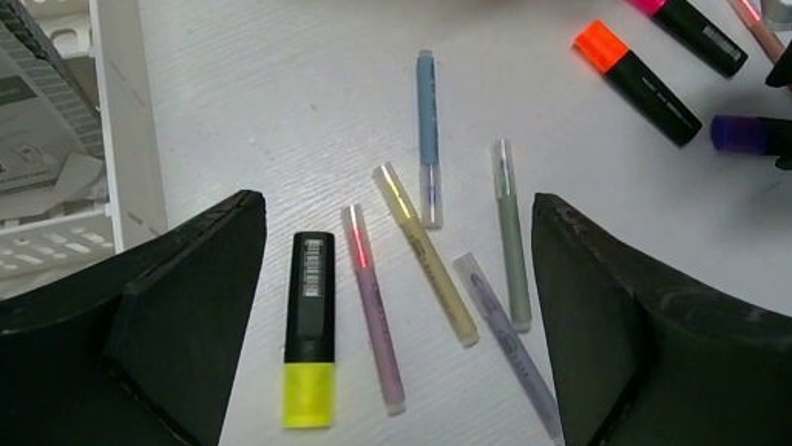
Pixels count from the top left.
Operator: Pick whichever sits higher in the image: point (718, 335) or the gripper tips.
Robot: the gripper tips
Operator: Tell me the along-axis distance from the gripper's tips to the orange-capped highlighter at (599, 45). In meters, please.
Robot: 0.237
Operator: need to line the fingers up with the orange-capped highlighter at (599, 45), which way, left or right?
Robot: right
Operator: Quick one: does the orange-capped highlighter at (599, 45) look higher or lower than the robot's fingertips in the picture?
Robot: higher
